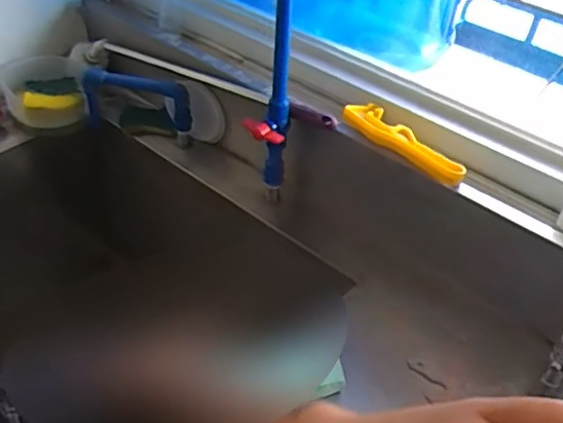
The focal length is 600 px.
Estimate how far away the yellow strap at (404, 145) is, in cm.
81.4
